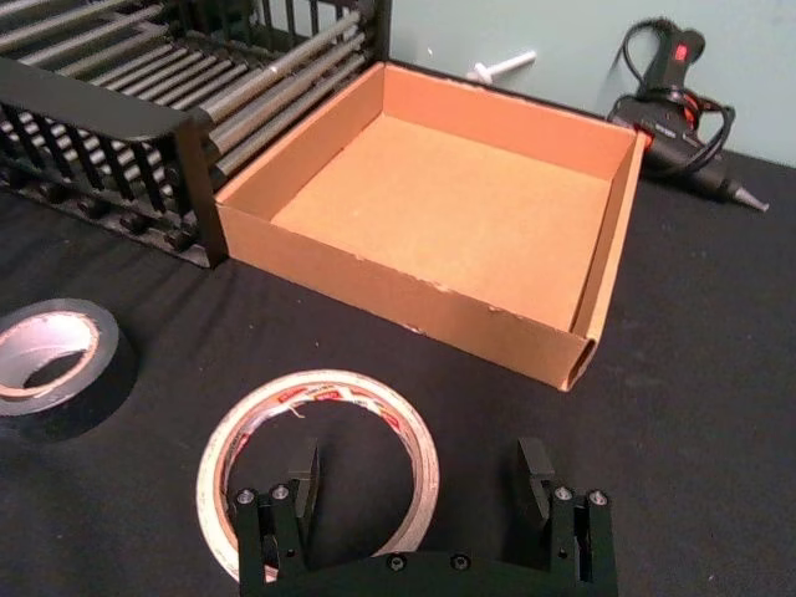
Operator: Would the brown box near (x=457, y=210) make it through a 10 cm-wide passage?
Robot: No
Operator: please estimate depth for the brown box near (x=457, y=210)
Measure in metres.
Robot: I'd say 0.319 m.
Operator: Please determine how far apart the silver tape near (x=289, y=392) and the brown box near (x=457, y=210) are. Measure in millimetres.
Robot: Around 166 mm, point to point.
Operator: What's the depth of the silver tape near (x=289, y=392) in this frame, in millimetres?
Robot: I'd say 218 mm.
